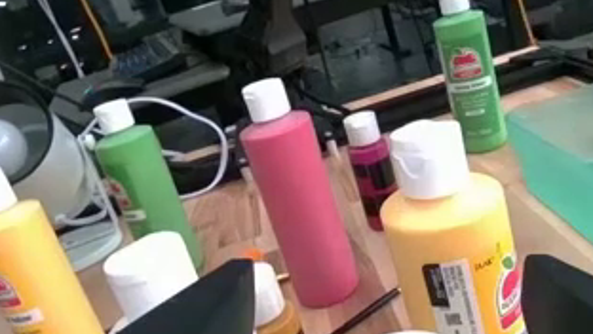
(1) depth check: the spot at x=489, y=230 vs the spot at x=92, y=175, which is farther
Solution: the spot at x=92, y=175
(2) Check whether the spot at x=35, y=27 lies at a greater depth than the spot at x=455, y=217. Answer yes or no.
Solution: yes
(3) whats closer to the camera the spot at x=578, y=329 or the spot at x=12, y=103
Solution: the spot at x=578, y=329
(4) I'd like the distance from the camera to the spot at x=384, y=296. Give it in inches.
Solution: 16.8 inches
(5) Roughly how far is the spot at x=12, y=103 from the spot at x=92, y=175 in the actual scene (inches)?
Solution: 4.3 inches
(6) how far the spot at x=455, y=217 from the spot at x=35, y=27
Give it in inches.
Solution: 162.3 inches
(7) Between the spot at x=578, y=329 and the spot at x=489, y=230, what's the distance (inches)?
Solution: 5.6 inches
